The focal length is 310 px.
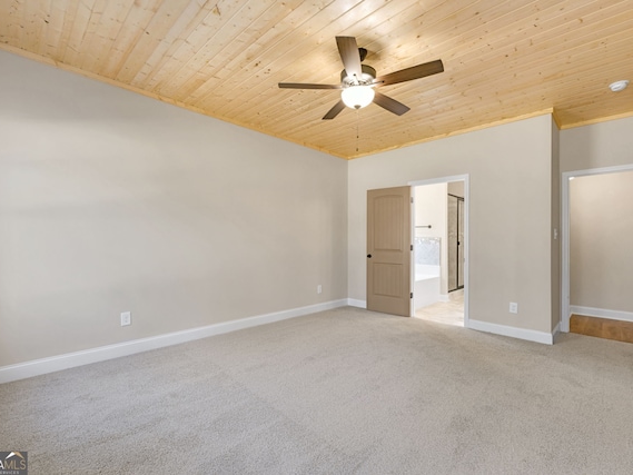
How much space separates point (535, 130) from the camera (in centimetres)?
369

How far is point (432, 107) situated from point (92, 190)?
11.8ft

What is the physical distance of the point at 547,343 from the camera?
357cm

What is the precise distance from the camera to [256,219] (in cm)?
427

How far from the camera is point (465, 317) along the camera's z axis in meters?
4.23

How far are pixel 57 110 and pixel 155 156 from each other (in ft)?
2.82

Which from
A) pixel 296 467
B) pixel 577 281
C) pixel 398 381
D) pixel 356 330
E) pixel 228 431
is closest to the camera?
pixel 296 467

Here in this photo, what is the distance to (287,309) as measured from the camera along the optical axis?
467 cm

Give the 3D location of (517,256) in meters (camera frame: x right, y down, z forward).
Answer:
(2.44, 0.23, 3.84)

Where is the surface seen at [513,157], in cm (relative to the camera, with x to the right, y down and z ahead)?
(240, -98, 387)

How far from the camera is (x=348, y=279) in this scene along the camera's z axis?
5.66 m

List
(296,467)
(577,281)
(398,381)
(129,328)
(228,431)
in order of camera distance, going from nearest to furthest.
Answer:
(296,467), (228,431), (398,381), (129,328), (577,281)

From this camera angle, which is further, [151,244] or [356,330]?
[356,330]

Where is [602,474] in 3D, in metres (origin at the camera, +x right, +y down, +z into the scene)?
(1.45, 1.20, 1.61)

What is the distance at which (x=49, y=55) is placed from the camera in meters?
2.66

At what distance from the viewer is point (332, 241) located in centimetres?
538

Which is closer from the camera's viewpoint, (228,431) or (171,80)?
(228,431)

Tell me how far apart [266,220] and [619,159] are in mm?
4328

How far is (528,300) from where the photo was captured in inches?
147

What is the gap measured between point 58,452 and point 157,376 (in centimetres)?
96

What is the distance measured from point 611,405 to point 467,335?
1.64 m

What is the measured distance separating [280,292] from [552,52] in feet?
12.7

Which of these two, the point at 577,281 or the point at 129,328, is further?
the point at 577,281
